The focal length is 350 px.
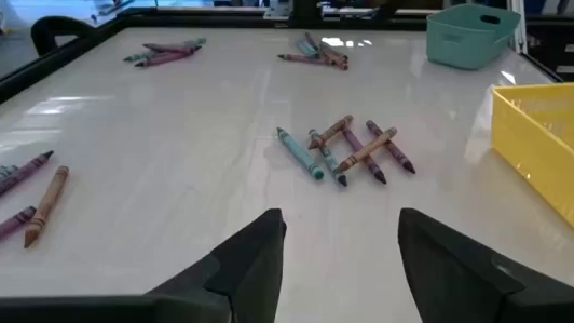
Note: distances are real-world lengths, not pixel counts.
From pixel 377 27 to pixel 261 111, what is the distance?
15.88 inches

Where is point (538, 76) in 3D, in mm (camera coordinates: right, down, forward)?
(379, -128, 499)

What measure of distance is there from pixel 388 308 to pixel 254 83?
1.218 feet

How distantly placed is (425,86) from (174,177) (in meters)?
0.358

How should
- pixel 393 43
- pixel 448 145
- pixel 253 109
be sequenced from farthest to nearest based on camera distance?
1. pixel 393 43
2. pixel 253 109
3. pixel 448 145

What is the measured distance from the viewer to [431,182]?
0.315m

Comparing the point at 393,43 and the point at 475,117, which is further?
the point at 393,43

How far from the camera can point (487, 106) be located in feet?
1.418

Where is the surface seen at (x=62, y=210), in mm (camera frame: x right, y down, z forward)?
(-189, 41, 304)

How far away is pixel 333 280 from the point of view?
9.29 inches

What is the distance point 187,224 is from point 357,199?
0.144m

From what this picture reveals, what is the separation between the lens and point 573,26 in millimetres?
703

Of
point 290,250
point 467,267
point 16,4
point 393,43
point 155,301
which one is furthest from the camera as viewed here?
point 16,4

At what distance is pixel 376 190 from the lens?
1.013ft

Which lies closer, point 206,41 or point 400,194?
point 400,194

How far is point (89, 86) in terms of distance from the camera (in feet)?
1.659

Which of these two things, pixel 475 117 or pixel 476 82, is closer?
pixel 475 117

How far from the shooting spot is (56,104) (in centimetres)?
46.3

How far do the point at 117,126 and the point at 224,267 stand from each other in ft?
1.291

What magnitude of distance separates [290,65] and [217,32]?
0.222m

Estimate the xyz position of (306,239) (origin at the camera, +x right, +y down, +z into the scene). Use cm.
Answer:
(1.6, 6.0, 26.7)

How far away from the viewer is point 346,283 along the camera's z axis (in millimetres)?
233

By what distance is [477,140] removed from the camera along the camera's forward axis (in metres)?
0.368
